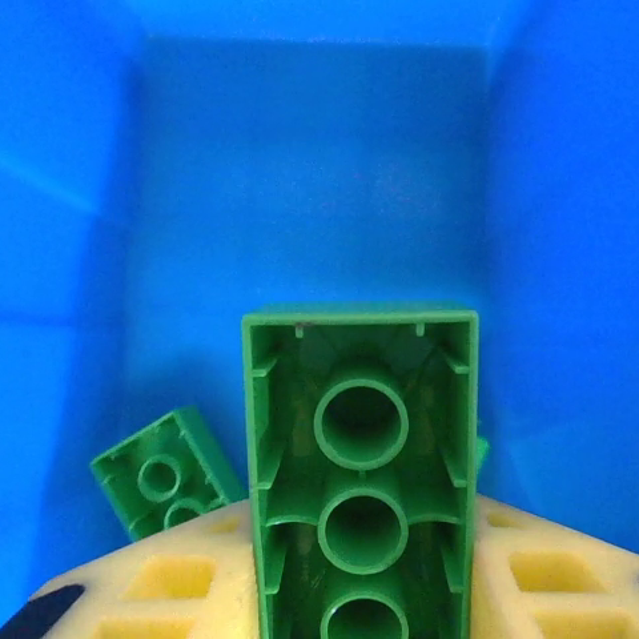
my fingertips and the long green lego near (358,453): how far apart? 3 cm
